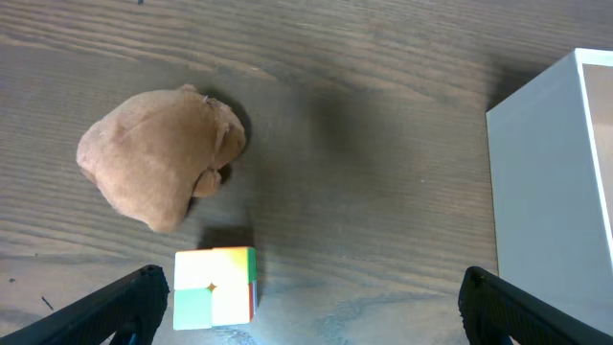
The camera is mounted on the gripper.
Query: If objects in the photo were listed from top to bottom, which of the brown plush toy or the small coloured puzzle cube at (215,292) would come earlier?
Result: the brown plush toy
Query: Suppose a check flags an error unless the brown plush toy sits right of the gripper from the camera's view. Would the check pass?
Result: no
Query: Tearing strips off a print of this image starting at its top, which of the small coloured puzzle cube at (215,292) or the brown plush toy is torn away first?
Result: the brown plush toy
